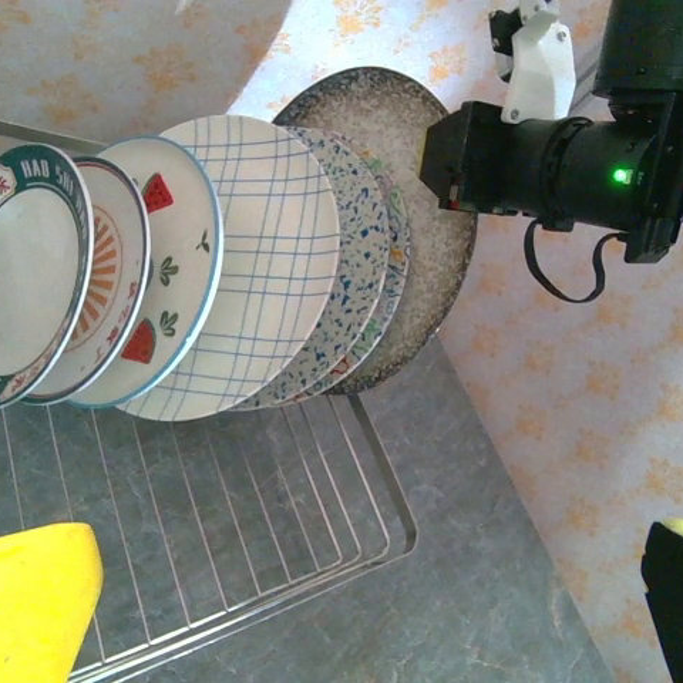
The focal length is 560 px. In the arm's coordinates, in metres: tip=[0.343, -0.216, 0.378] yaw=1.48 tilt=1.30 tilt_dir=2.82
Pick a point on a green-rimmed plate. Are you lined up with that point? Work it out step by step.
Green-rimmed plate: at (6, 279)
Spot straight below the gripper: below the image
Error right in the image ≈ -0.104 m
Error up in the image ≈ 0.270 m
Image right, in the arm's axes = (cos(yaw), sin(yaw)) = (cos(1.48), sin(1.48)) = (0.091, 0.996)
Image up, in the arm's axes = (-sin(yaw), cos(yaw)) = (-0.996, 0.091)
Move = error right × image right + error up × image up = -0.104 × (0.091, 0.996) + 0.270 × (-0.996, 0.091) = (-0.278, -0.079) m
New position = tip + move = (0.343, -0.216) + (-0.278, -0.079) = (0.065, -0.295) m
Length of the move = √((-0.278)² + (-0.079)²) = 0.289 m
Lined up (within 0.02 m)? 0.289 ≥ 0.02, so no
